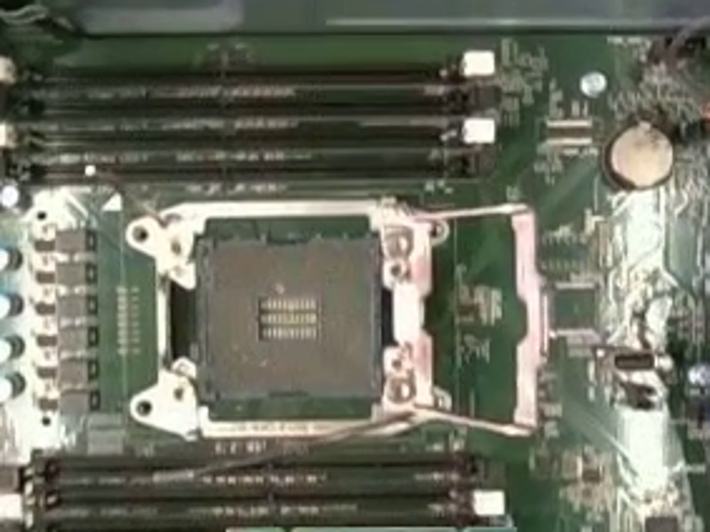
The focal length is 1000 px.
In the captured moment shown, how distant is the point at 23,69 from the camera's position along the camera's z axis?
0.311m

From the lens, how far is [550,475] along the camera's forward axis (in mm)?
324

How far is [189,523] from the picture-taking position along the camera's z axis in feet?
1.034

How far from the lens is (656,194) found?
12.92 inches

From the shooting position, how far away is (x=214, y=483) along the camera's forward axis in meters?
0.317

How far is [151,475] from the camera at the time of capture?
12.48 inches

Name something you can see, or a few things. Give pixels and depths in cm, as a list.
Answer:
- motherboard (628,432): 32.6 cm
- socket (282,314): 31.9 cm

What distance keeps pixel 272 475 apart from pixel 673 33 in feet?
0.635

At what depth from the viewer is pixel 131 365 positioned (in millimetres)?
319

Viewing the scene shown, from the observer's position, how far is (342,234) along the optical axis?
1.057ft

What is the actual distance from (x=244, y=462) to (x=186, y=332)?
0.046 metres

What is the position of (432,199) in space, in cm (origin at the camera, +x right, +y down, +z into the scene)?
(2.5, -2.1, 32.5)

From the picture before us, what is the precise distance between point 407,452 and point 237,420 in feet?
0.184

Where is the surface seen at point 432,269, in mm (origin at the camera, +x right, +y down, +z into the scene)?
(25, 2, 324)
